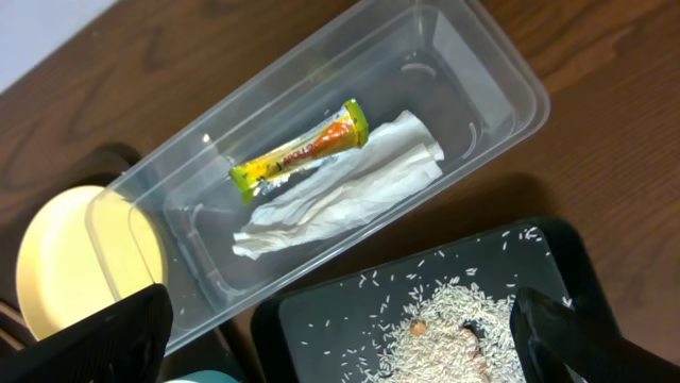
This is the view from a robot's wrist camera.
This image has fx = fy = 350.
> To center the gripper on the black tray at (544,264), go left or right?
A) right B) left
A
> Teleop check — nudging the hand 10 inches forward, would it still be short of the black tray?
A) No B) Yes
A
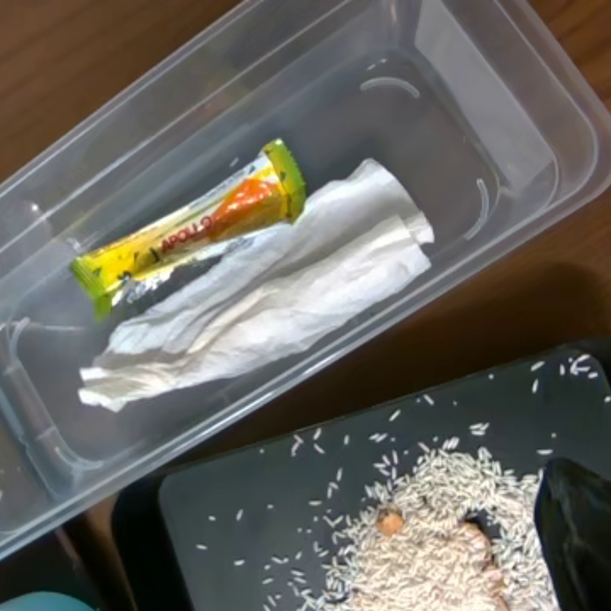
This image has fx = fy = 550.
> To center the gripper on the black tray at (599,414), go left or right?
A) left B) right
B
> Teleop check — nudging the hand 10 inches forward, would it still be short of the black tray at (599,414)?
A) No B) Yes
A
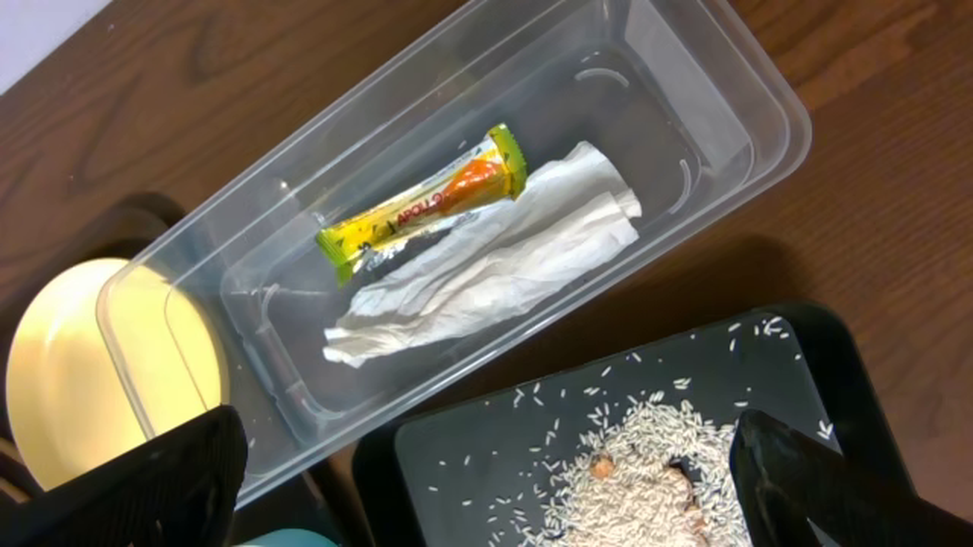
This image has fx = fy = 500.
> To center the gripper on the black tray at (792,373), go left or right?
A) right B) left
A
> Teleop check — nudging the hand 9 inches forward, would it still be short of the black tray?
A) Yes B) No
B
